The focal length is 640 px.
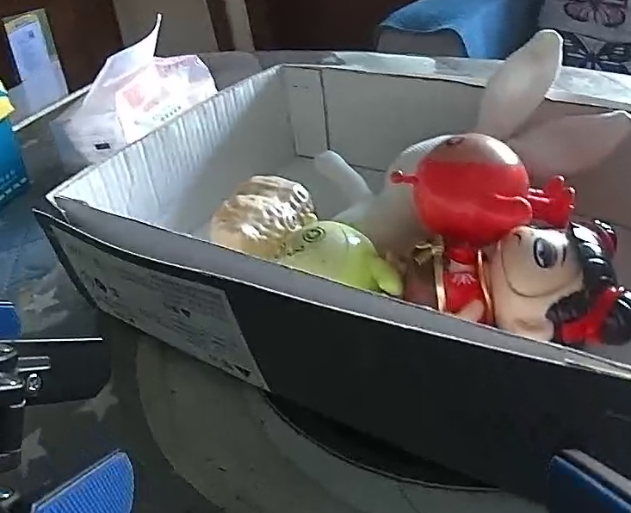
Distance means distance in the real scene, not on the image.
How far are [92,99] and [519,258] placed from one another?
0.357 metres

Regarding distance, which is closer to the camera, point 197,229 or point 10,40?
point 197,229

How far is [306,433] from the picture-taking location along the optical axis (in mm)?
238

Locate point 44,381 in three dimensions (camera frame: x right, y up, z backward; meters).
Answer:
(-0.073, -0.032, -0.157)

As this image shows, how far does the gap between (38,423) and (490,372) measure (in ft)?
0.662

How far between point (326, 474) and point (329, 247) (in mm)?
87

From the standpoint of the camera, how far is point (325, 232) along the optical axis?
255 millimetres

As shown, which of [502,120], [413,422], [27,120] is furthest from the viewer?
[27,120]

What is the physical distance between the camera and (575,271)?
21.9 centimetres

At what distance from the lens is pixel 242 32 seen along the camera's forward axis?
2569 mm

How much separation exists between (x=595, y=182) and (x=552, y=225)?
92 mm

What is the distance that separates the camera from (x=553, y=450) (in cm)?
17.3

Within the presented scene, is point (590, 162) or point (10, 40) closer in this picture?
point (590, 162)

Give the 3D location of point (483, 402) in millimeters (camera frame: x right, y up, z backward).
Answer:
(49, -42, -178)

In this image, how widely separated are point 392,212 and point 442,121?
9.6 cm

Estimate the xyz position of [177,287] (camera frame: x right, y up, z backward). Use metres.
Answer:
(-0.052, -0.011, -0.236)

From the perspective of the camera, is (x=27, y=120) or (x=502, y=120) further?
(x=27, y=120)

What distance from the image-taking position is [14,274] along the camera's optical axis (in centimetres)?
38.5

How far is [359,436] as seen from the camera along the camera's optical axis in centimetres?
23.3

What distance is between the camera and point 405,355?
18.4 cm

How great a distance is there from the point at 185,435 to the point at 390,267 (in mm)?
106

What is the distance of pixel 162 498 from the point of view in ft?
0.720

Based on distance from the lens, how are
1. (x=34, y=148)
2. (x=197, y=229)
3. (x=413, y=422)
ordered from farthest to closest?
(x=34, y=148)
(x=197, y=229)
(x=413, y=422)
